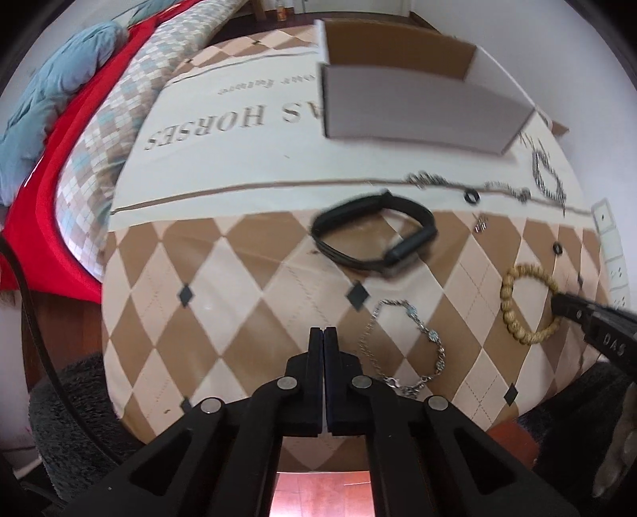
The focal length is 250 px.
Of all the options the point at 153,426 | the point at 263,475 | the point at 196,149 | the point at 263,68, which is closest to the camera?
the point at 263,475

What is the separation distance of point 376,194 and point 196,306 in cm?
15.1

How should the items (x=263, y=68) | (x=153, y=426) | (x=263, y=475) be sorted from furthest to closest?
1. (x=263, y=68)
2. (x=153, y=426)
3. (x=263, y=475)

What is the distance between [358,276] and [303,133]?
0.135m

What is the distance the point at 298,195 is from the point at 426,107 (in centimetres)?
12.4

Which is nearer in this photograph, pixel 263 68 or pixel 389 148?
pixel 389 148

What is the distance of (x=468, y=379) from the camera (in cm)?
14.1

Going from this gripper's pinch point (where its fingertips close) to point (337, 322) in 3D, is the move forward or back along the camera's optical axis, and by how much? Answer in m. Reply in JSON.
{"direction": "forward", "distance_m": 0.025}

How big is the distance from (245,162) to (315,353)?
0.168 meters

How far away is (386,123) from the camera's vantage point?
167 mm

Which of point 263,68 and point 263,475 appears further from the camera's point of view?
point 263,68

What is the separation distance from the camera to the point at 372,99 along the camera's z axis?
143mm

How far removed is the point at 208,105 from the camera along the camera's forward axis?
0.214 metres

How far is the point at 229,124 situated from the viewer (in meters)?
0.202

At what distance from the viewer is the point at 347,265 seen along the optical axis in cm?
16.1

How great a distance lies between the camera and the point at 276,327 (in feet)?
0.511

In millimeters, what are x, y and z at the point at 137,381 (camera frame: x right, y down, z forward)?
(-155, 95, 147)

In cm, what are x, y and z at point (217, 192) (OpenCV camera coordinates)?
(-8.5, -6.4, 18.2)

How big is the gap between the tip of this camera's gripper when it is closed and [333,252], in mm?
54

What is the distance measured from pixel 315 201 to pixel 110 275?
0.673 ft

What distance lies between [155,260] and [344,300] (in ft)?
0.510

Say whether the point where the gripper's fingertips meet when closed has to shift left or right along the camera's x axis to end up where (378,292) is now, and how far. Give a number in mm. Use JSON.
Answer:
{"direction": "right", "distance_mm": 39}

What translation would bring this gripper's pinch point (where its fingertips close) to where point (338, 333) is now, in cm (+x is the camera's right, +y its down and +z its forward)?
(1.2, 0.6, 2.3)

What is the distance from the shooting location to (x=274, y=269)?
0.540ft

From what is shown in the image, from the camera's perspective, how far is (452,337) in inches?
5.88

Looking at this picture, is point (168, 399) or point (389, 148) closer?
point (168, 399)

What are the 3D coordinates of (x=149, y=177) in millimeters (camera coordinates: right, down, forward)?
(-176, -94, 192)
